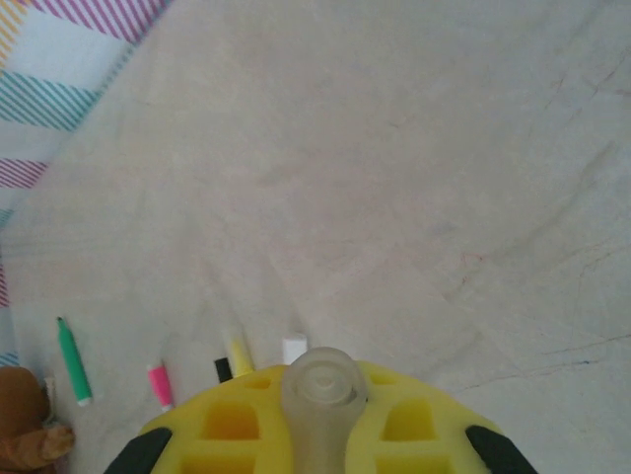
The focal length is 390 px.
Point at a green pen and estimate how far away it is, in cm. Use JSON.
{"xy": [66, 341], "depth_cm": 50.2}
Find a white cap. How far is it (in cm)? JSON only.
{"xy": [294, 345], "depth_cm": 25.9}
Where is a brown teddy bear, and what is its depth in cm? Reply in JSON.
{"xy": [32, 446], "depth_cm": 50.8}
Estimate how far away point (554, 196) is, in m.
0.162
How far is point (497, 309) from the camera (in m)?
0.180
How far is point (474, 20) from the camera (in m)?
0.177
